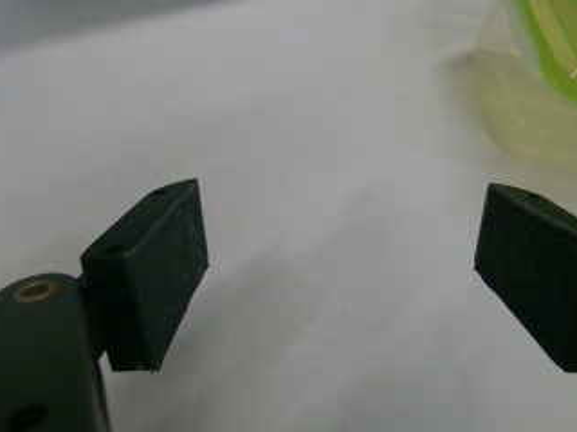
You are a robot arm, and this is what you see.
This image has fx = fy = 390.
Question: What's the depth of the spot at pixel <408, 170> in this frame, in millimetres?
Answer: About 171 mm.

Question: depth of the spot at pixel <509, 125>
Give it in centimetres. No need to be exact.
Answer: Looks like 20 cm.

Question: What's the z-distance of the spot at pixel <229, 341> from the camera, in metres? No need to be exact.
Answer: Estimated at 0.12 m.

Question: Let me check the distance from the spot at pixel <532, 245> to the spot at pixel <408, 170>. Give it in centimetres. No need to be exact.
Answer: 9 cm or so.

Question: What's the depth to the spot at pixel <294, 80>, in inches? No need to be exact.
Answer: Somewhere near 7 in.

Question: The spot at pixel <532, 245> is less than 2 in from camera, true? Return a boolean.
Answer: false

